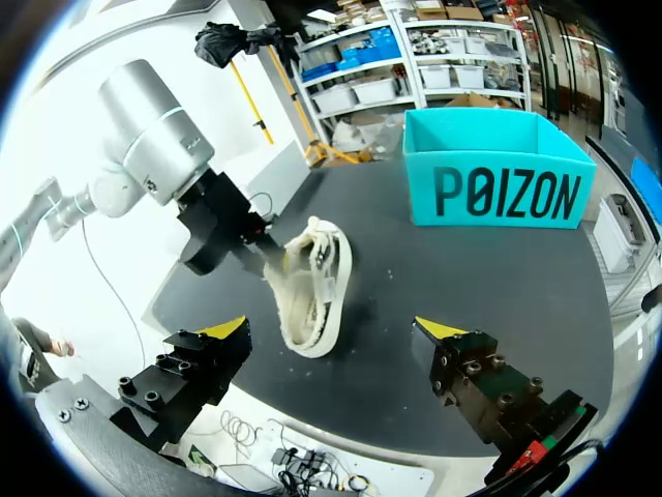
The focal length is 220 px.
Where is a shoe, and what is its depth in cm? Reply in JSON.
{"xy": [308, 289], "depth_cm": 32.8}
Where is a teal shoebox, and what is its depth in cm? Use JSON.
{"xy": [483, 166], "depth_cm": 26.4}
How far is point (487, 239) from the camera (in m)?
0.324
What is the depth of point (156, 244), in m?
1.170
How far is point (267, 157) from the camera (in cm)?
61.9
